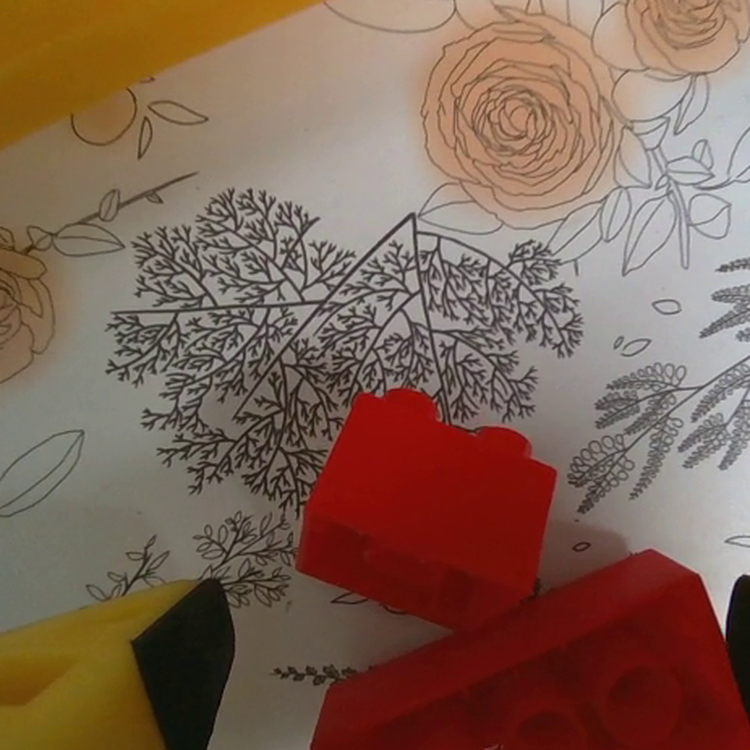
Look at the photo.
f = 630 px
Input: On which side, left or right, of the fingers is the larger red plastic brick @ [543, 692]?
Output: right
